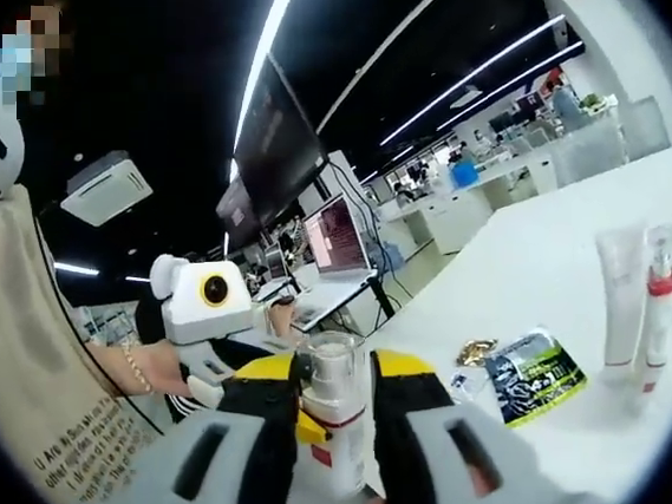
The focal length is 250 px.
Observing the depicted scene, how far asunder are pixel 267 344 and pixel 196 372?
2.65 inches

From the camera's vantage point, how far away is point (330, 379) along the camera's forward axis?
10.1cm

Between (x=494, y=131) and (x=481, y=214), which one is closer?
(x=481, y=214)

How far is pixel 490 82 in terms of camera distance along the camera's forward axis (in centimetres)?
374.7

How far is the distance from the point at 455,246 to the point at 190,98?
10.962 ft

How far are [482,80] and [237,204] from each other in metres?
5.706

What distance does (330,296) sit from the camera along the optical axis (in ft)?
2.277

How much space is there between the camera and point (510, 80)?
3.373 m

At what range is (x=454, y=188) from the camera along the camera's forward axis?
8.808ft

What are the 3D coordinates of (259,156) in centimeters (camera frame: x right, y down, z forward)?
(-25.9, -32.1, 76.6)

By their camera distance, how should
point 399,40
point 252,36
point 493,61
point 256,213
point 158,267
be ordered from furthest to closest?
point 493,61 > point 399,40 > point 252,36 > point 256,213 > point 158,267

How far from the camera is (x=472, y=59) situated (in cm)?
283.3

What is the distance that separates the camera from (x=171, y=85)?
56.65 inches

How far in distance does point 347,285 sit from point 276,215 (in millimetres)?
372

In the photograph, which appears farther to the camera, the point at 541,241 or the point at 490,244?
the point at 490,244

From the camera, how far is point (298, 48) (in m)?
1.858

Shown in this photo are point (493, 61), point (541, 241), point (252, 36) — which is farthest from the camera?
point (493, 61)

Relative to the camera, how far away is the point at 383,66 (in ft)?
8.642

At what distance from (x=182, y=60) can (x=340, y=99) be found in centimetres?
234.5

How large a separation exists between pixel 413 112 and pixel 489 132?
179.8cm

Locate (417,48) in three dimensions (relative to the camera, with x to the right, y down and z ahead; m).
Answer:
(1.106, -2.707, 2.363)

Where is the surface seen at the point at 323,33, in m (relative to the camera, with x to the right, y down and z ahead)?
(-0.124, -2.138, 1.731)

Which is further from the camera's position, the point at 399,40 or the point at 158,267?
the point at 399,40
